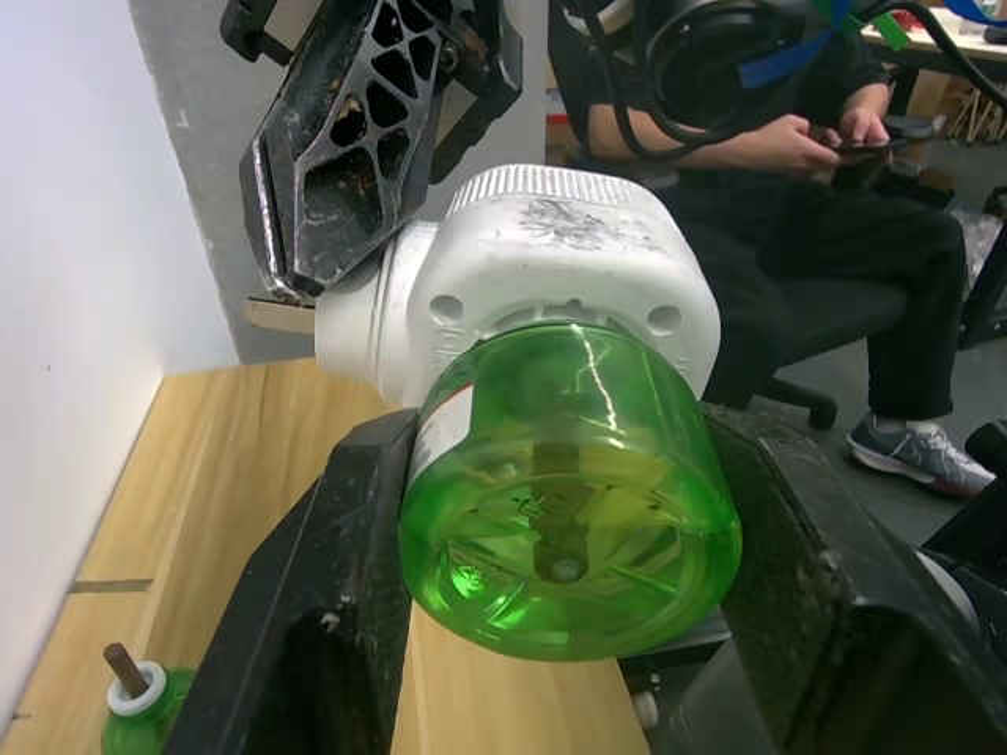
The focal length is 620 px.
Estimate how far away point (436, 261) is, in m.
0.097
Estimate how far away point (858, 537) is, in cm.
6.2
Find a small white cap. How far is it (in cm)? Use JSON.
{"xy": [128, 707], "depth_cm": 24.6}
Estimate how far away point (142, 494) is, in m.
0.416
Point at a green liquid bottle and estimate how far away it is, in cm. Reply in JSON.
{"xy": [571, 530], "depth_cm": 7.5}
